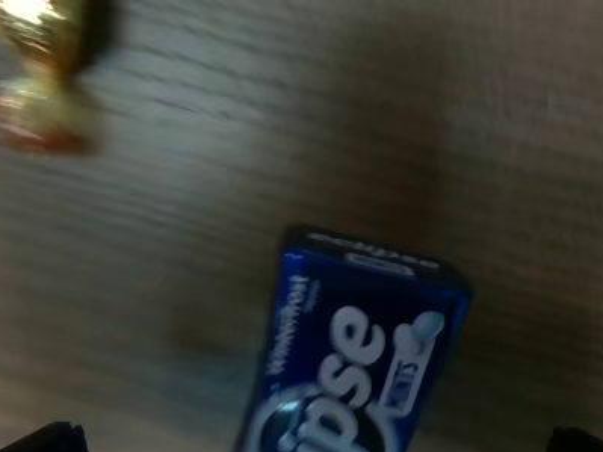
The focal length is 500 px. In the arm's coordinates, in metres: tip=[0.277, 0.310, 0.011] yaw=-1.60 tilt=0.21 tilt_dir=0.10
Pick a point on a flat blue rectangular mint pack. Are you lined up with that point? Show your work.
Flat blue rectangular mint pack: at (346, 408)
Where the gripper would land: (322, 428)
Error right in the image ≈ 0.005 m
Error up in the image ≈ 0.005 m
Image right, in the arm's axes = (cos(yaw), sin(yaw)) = (cos(-1.60), sin(-1.60)) = (-0.029, -1.000)
Image up, in the arm's axes = (-sin(yaw), cos(yaw)) = (1.000, -0.029)
Move = error right * image right + error up * image up = 0.005 * (-0.029, -1.000) + 0.005 * (1.000, -0.029) = (0.005, -0.005) m
Goal = tip + move = (0.277, 0.310) + (0.005, -0.005) = (0.282, 0.305) m
Length of the move = sqrt(0.005^2 + (-0.005)^2) = 0.007 m
Lined up (within 0.02 m)? 0.007 < 0.02, so yes
